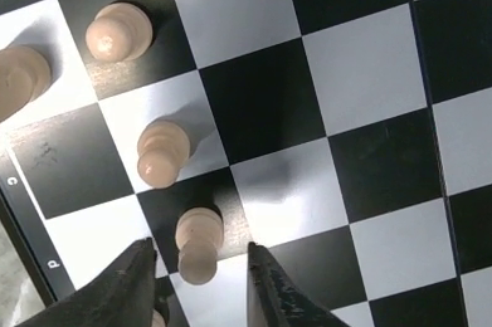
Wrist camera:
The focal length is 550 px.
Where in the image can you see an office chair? No office chair in view, so I can't say.
